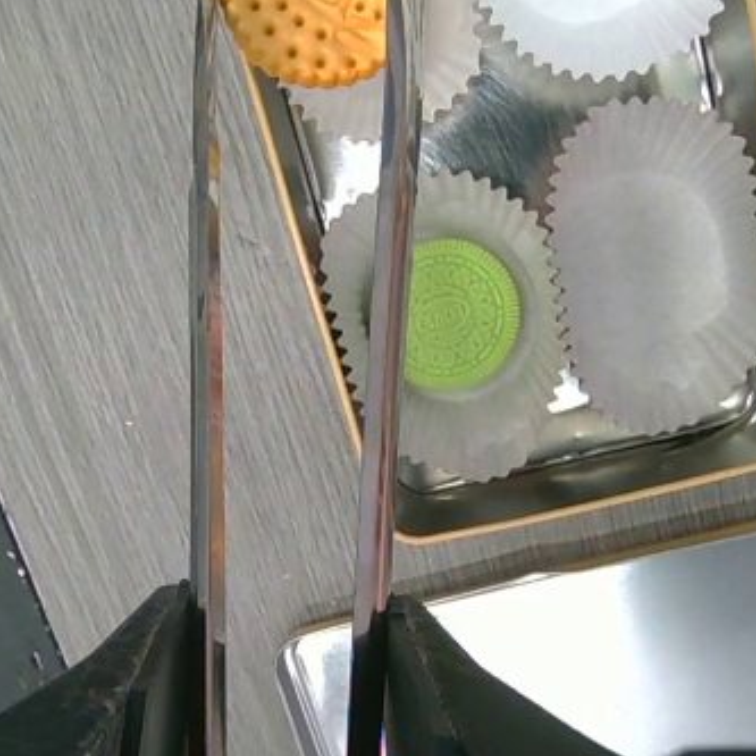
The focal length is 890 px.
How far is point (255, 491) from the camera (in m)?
0.303
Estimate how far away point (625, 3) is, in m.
0.217
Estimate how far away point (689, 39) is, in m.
0.214
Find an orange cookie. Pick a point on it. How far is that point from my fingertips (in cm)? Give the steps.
Where the fingertips would meet: at (293, 610), depth: about 14.9 cm
Orange cookie: at (303, 17), depth: about 19.2 cm
Ahead = object depth - fingertip depth = 19.2 - 14.9 = 4.3 cm
Right of the fingertips: about 0.1 cm
Down from the fingertips: about -12.3 cm
Distance = sqrt(ahead^2 + right^2 + down^2) = sqrt(4.3^2 + 0.1^2 + (-12.3)^2) = 13.0 cm
